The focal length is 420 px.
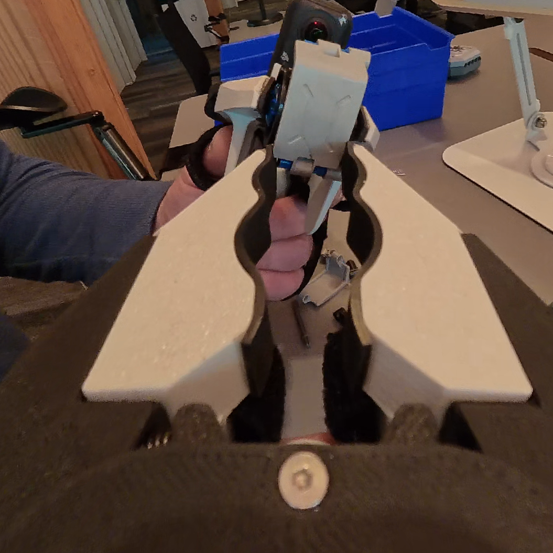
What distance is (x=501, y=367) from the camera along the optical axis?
2.68 inches

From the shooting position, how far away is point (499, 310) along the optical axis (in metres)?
0.076

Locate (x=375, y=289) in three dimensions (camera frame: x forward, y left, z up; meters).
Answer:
(0.081, -0.019, -0.002)

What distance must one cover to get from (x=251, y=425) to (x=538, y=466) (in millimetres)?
218

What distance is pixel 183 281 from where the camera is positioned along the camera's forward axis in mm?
84

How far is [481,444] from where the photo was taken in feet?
0.200

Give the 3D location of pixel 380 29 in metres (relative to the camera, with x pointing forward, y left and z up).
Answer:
(0.579, -0.161, 0.382)

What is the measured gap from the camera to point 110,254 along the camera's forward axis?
0.322 metres

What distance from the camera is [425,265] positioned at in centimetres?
8.4

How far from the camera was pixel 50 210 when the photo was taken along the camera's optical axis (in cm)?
34.1

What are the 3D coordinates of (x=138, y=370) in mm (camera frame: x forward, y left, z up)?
(71, 21, -13)

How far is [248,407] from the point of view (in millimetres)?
270

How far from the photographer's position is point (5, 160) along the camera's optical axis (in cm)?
35.7

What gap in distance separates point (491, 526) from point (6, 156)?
1.366 ft
